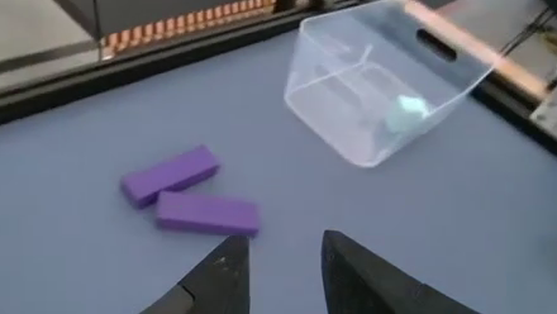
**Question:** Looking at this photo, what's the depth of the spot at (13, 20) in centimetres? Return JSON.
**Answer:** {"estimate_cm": 165.6}

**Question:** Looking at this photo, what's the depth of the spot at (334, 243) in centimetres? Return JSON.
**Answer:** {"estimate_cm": 9.5}

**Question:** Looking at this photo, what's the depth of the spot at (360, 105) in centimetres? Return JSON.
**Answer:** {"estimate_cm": 36.6}

